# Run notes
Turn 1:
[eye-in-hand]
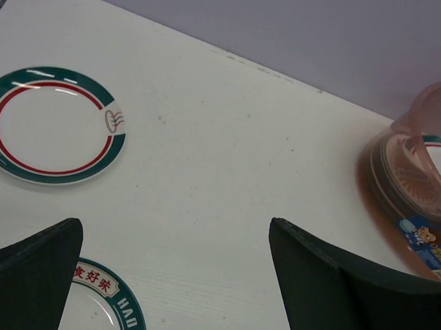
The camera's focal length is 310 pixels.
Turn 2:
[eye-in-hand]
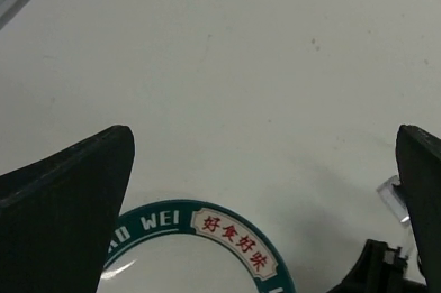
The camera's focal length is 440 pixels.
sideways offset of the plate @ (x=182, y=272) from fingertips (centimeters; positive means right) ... -8.0
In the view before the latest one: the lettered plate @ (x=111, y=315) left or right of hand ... left
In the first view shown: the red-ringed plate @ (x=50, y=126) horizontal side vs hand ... left
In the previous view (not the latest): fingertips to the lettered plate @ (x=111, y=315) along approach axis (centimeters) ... 3.8
